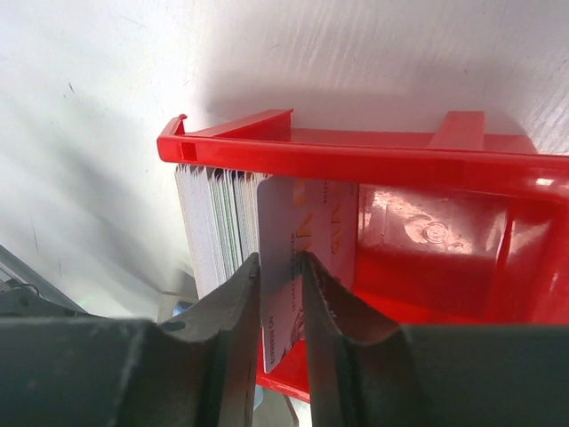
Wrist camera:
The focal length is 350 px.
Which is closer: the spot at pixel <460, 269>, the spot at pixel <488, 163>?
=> spot at pixel <488, 163>
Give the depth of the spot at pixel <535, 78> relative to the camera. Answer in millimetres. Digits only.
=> 140
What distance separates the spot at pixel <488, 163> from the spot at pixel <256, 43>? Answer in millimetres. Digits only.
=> 152
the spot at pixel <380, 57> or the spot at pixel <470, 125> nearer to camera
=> spot at pixel <470, 125>
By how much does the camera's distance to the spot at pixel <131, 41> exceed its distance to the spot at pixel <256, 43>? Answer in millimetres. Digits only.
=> 40
